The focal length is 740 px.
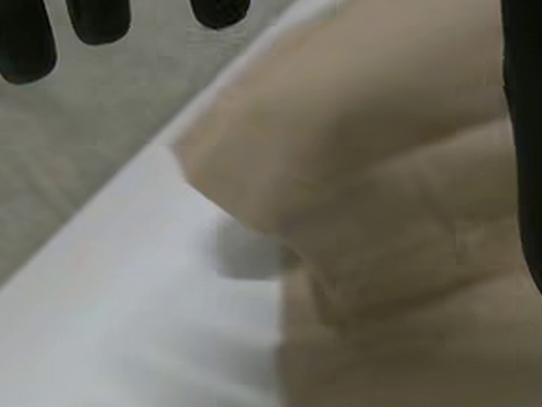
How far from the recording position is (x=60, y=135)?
0.571 meters

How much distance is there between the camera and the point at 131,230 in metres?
0.464

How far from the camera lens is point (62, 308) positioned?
42.3 centimetres

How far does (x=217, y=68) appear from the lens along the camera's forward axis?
65.4 centimetres

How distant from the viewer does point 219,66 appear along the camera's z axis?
2.148ft
